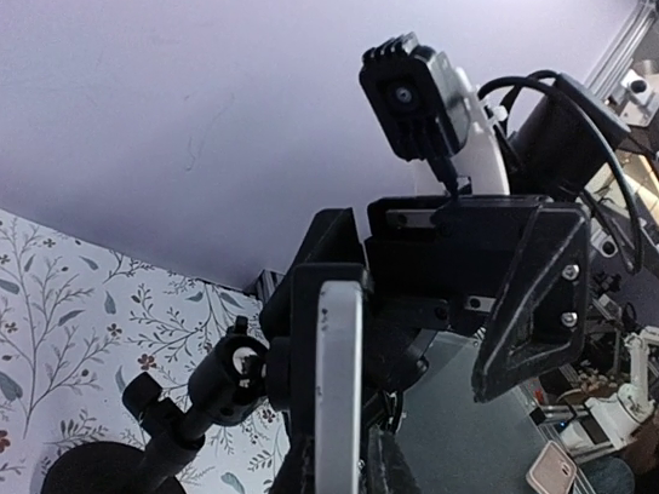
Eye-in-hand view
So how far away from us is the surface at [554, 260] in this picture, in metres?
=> about 0.126 meters
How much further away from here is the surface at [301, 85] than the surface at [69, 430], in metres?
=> about 0.192 meters
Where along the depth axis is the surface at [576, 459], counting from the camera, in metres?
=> about 0.598 meters
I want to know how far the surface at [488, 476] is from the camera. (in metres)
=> about 0.472 meters
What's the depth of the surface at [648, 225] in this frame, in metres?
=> about 0.450 meters
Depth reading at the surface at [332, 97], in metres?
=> about 0.463 meters
